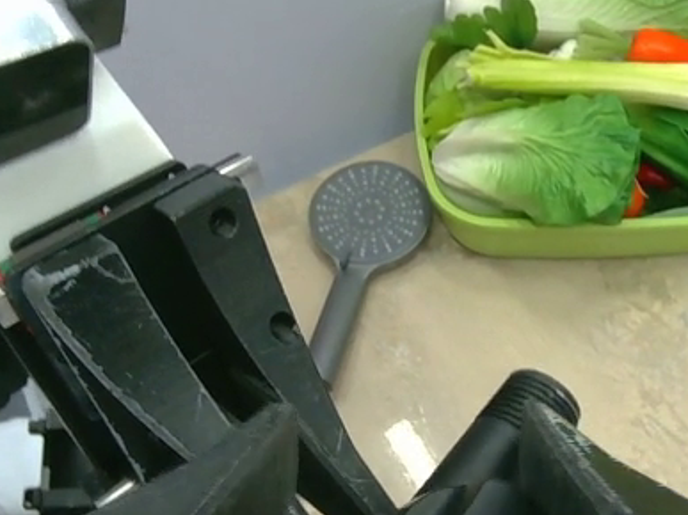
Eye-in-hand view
Which sits in front relative to the camera, pixel (313, 393) or pixel (468, 96)?
Answer:
Pixel (313, 393).
Need depth of pixel (520, 109) from the camera.
Answer:
60.4 centimetres.
pixel (406, 221) further than 30 centimetres from cam
Answer:
Yes.
Tell me the distance between pixel (107, 308) and pixel (528, 182).
Answer:
44.6 centimetres.
So how much further back is pixel (191, 41) than pixel (107, 308), then?
Answer:
45.9 centimetres.
how far is it pixel (520, 109) to pixel (406, 221)
Answer:
14.6 centimetres.
Along the viewing direction, how far away is pixel (528, 182)?
Answer:
56.0 centimetres.
